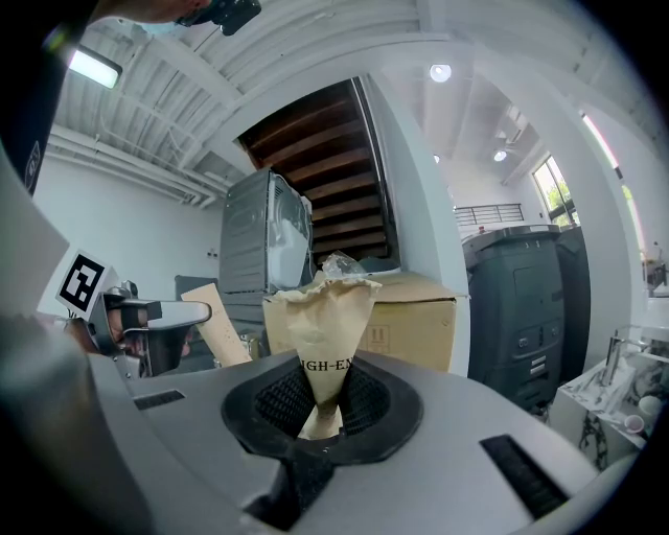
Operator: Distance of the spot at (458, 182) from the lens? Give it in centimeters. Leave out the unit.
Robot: 327.2
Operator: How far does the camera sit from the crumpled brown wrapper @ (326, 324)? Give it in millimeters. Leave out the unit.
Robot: 78
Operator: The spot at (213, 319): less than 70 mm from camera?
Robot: no
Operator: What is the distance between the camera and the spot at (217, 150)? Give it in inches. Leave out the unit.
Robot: 47.3
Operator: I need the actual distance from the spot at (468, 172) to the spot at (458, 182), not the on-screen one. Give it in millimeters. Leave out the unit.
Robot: 383
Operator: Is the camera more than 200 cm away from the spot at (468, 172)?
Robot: yes
